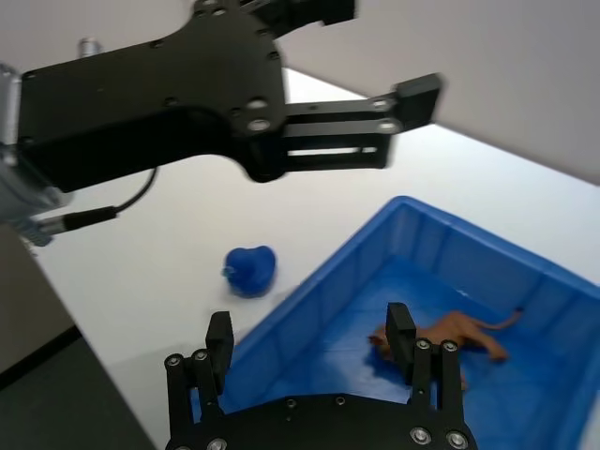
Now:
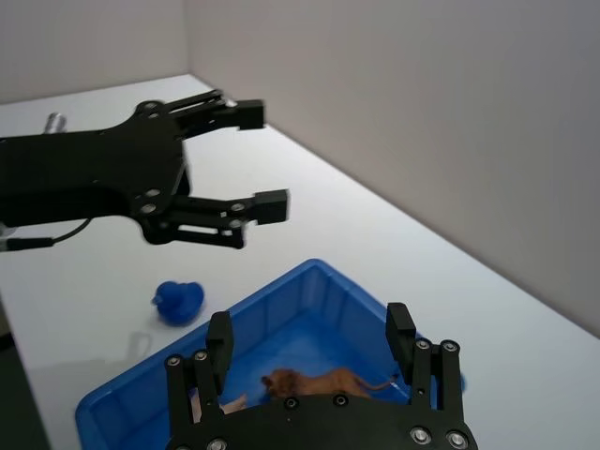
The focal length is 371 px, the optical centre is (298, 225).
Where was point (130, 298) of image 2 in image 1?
[194, 274]
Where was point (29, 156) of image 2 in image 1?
[75, 82]
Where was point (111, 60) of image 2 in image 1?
[108, 28]
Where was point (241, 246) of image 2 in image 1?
[389, 161]
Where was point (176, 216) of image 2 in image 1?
[297, 131]
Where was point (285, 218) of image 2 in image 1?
[435, 118]
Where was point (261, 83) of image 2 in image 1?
hidden
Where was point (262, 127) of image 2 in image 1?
[351, 18]
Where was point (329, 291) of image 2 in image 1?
[422, 230]
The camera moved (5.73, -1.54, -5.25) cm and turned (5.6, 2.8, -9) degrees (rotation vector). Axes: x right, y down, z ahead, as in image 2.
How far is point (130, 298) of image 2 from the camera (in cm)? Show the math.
Match in image 1: (194, 274)
Lens distortion: small
Corrected for the turn = (194, 274) rotated by (-5.6, -2.8, 9) degrees = (163, 293)
Parallax in x = 163 - 130 = 33 px
Pixels from centre = 163 - 298 = -135 px
Depth = (focal length × move right - pixels from centre × move ahead) / parallax = (371 × 5.73 - (-135) × (-5.25)) / 33 = (2125.83 - 708.75) / 33 = 1417.08 / 33 = 42.9 cm
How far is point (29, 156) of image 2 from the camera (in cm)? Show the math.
Match in image 1: (75, 82)
Lens distortion: small
Corrected for the turn = (75, 82) rotated by (-5.6, -2.8, 9) degrees = (81, 85)
Parallax in y = 85 - 156 = -71 px
Pixels from centre = 85 - 225 = -140 px
Depth = (focal length × move down - pixels from centre × move ahead) / parallax = (371 × (-1.54) - (-140) × (-5.25)) / (-71) = (-571.34 - 735) / (-71) = -1306.34 / (-71) = 18.4 cm
